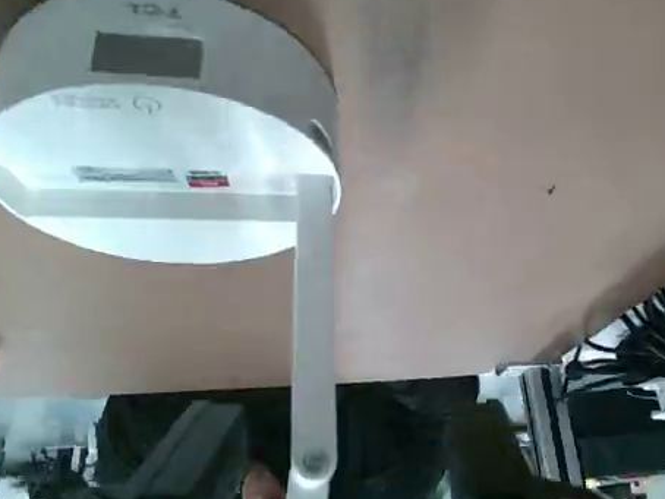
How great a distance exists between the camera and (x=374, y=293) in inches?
15.84

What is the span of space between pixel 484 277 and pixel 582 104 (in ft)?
0.60

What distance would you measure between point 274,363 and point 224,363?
4.8cm

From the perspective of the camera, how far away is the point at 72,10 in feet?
0.54

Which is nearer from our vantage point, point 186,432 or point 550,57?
point 186,432

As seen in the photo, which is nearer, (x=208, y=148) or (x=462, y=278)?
(x=208, y=148)

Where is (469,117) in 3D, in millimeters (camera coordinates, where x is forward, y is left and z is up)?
(224, -55, 53)

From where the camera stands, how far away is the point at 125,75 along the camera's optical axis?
0.498 feet

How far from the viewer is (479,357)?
23.49 inches

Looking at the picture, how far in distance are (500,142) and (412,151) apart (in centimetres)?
3.8

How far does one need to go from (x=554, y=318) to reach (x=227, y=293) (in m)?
0.28

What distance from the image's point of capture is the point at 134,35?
0.516ft

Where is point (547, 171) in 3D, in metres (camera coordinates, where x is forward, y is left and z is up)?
(0.261, -0.102, 0.037)

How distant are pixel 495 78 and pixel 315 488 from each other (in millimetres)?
151

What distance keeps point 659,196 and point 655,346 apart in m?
0.25

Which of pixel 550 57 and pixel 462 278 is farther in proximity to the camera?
pixel 462 278

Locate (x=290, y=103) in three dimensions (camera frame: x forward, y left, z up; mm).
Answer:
(172, 12, 44)

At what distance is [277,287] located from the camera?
383 mm

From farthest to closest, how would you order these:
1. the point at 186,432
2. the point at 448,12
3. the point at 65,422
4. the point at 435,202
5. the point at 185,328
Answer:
the point at 65,422 > the point at 185,328 > the point at 435,202 > the point at 448,12 > the point at 186,432

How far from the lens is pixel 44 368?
1.775 feet

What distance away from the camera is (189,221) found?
0.728 ft

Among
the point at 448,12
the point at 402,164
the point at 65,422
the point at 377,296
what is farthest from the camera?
the point at 65,422

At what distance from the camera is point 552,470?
1.989ft
